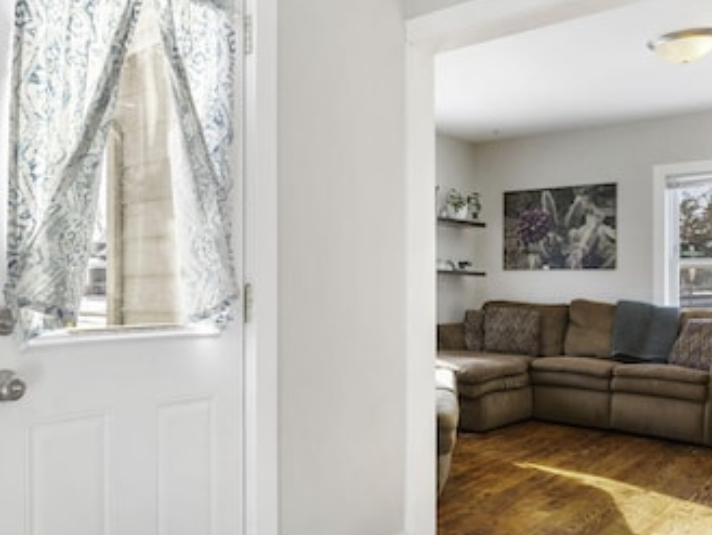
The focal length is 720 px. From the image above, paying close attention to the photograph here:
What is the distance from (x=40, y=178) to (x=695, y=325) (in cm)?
526

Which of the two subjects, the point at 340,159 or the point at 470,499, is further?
the point at 470,499

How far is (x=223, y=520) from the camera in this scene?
205cm

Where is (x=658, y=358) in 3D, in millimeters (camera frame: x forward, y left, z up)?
(5844, -2232, -691)

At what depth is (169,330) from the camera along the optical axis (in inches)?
75.3

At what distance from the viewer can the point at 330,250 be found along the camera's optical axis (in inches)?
95.8

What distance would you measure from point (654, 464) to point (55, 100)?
4.32 meters

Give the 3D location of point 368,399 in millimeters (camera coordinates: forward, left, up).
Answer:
(2620, -36, -476)

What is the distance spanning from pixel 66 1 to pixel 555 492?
3425 millimetres

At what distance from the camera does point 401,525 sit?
278 cm

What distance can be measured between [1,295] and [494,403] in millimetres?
4543

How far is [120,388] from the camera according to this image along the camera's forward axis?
69.5 inches

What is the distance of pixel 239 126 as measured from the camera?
209 centimetres

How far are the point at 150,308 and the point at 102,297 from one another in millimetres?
162

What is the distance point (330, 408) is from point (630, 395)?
3748mm

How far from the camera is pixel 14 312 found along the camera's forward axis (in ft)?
4.94

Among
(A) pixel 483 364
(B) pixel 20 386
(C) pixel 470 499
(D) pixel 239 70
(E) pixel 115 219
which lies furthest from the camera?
(A) pixel 483 364

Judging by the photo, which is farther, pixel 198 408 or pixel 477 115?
pixel 477 115

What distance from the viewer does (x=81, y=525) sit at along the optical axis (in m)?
1.66

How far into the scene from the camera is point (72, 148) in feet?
5.32

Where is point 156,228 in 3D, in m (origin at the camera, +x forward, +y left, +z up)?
(1.88, 0.54, 0.10)

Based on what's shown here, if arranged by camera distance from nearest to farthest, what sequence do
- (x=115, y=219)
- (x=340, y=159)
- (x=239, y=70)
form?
(x=115, y=219) → (x=239, y=70) → (x=340, y=159)

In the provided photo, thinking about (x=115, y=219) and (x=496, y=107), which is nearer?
(x=115, y=219)
